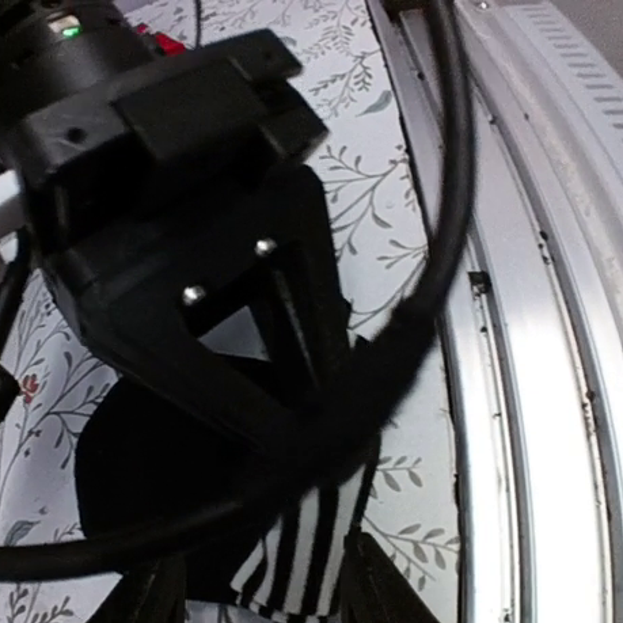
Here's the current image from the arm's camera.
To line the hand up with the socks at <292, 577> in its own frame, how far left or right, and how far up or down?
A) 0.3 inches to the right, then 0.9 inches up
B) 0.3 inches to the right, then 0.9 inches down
B

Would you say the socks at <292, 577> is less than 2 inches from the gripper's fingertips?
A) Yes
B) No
A

